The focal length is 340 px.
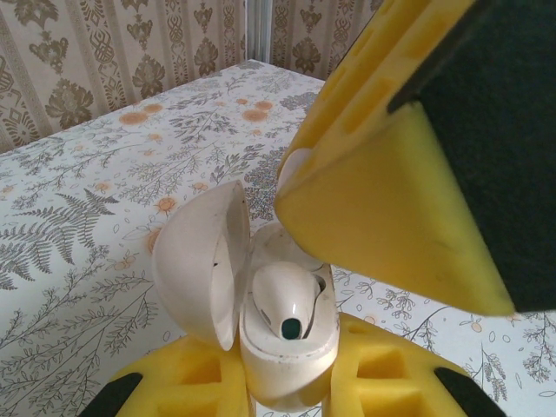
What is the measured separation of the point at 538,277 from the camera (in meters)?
0.043

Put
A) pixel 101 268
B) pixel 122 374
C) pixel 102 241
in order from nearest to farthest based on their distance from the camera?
pixel 122 374
pixel 101 268
pixel 102 241

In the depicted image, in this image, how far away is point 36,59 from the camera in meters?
0.417

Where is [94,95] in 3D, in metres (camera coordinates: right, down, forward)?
(-0.277, -0.168, 0.498)

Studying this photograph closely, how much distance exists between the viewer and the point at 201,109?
0.539 metres

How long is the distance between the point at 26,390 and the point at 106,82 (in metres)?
0.432

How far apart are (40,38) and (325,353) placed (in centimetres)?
52.1

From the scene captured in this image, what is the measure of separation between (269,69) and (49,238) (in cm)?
52.9

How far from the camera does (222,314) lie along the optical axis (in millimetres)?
62

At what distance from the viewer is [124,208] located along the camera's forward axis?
13.97 inches

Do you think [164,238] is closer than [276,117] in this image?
Yes

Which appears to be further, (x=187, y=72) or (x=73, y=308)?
(x=187, y=72)

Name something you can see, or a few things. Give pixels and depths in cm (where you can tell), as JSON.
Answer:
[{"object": "mid-table charging case", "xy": [278, 352], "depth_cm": 6.1}, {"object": "earbud", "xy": [294, 167]}]

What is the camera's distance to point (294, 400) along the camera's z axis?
6.6 centimetres

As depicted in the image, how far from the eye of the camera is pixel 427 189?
0.040 m

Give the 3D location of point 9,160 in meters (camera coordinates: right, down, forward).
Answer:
(-0.327, -0.059, 0.403)

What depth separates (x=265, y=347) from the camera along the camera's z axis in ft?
0.200

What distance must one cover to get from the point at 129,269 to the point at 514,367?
1.051 ft
